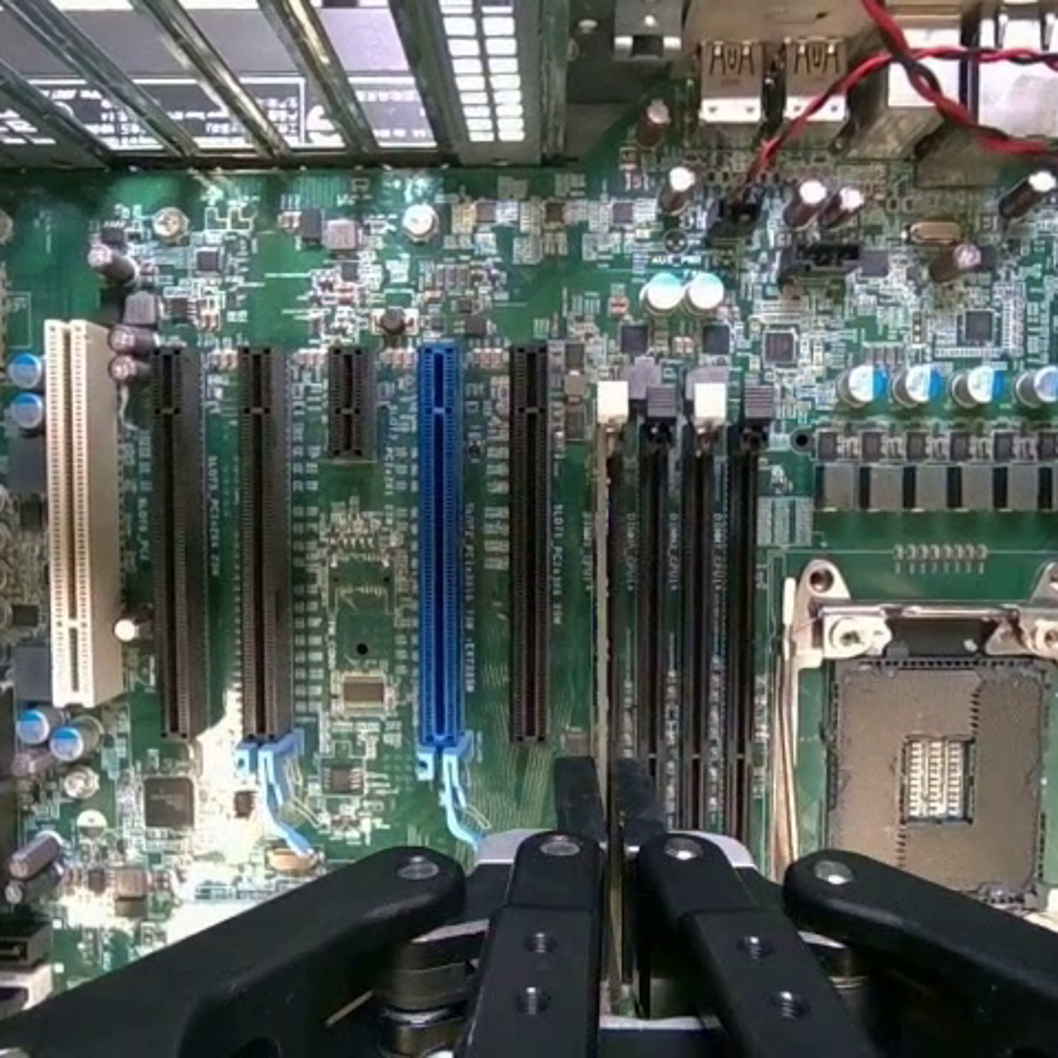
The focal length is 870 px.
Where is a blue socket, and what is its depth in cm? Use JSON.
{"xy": [437, 554], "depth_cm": 19.5}
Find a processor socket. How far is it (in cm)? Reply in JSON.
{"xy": [940, 763], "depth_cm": 20.1}
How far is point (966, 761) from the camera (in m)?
0.201
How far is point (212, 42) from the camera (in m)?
0.148
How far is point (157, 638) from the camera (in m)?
0.191
